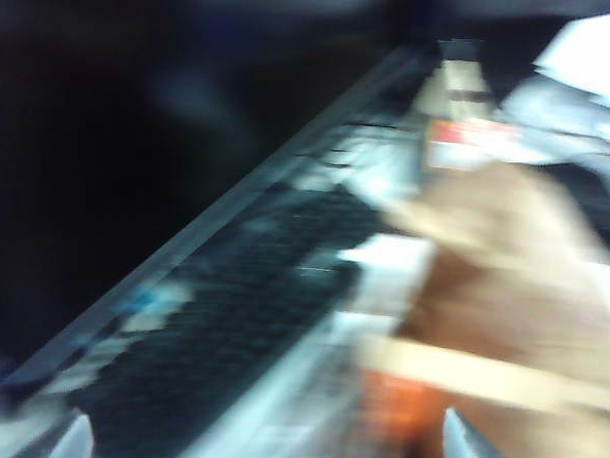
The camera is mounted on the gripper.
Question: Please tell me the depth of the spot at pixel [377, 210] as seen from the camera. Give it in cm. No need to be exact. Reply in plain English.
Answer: The spot at pixel [377, 210] lies at roughly 61 cm from the camera.

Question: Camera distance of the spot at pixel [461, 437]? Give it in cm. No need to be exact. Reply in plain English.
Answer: In this image, the depth of the spot at pixel [461, 437] is roughly 9 cm.

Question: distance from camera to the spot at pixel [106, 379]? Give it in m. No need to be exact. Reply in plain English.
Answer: The spot at pixel [106, 379] has a depth from the camera of 0.49 m.

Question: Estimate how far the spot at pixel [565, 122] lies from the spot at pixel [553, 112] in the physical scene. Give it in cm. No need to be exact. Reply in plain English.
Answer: The Euclidean distance from the spot at pixel [553, 112] to the spot at pixel [565, 122] measures 2 cm.

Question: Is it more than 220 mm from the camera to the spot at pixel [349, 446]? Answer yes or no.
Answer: yes

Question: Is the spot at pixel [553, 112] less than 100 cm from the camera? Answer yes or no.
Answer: yes

